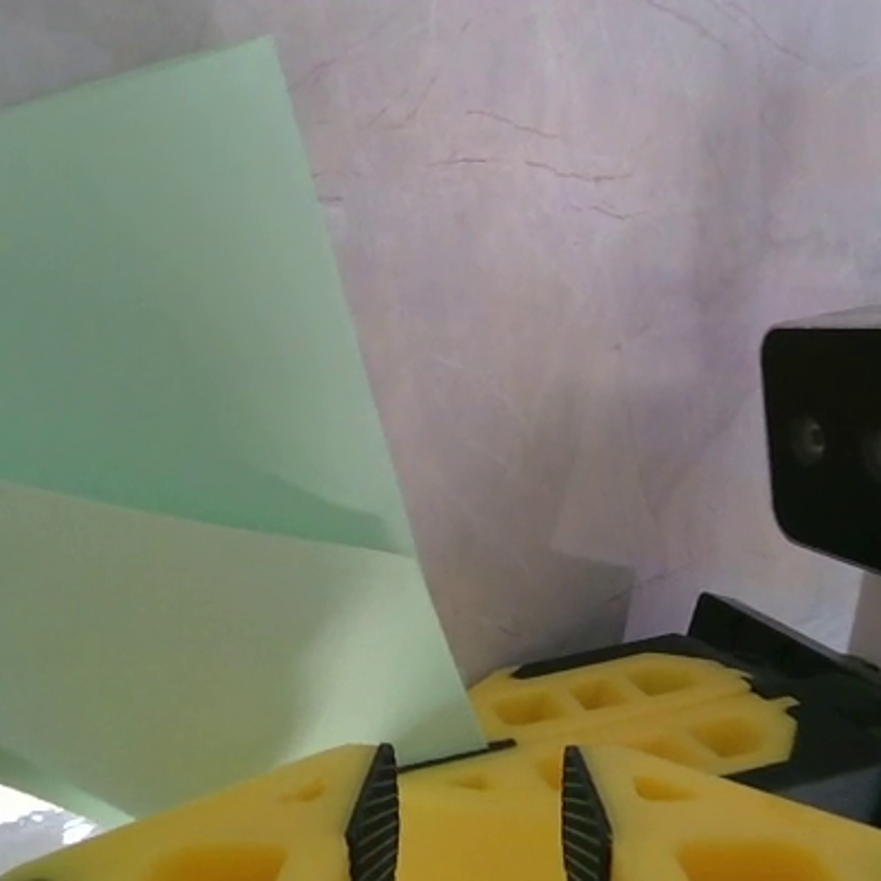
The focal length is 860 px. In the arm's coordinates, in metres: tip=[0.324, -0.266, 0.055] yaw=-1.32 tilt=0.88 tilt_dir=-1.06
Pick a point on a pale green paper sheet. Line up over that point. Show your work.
Pale green paper sheet: at (150, 658)
Where the gripper would land: (302, 697)
Gap right in the picture ≈ -0.020 m
Gap up in the picture ≈ 0.012 m
Picture right, in the arm's axes = (cos(yaw), sin(yaw)) = (cos(-1.32), sin(-1.32)) = (0.248, -0.969)
Picture up, in the arm's axes = (-sin(yaw), cos(yaw)) = (0.969, 0.248)
Move = gap right · picture right + gap up · picture up = -0.020 · (0.248, -0.969) + 0.012 · (0.969, 0.248) = (0.007, 0.022) m
New position = tip + move = (0.324, -0.266) + (0.007, 0.022) = (0.331, -0.244) m
Distance to move = √(0.007² + 0.022²) = 0.023 m
Lined up before moving (within 0.02 m)? 0.023 ≥ 0.02, so no
